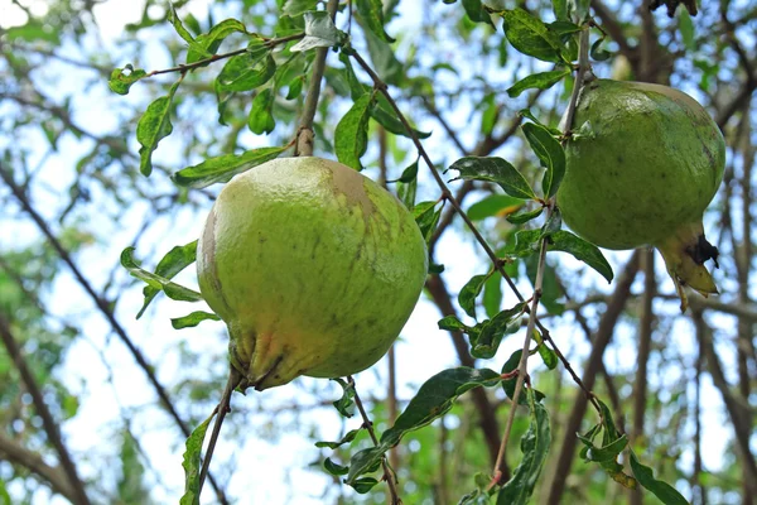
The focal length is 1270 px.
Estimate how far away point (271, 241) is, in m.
0.441
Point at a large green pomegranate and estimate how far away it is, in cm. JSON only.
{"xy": [308, 269], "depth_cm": 43.8}
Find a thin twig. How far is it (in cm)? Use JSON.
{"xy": [222, 56], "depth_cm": 53.6}
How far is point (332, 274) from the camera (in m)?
0.439
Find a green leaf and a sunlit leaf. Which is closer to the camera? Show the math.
Green leaf: pixel (424, 410), depth ≈ 46.3 cm
Sunlit leaf: pixel (223, 167), depth ≈ 54.3 cm
Compare the depths: 46.3 < 54.3
Answer: green leaf
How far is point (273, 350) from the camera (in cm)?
44.8
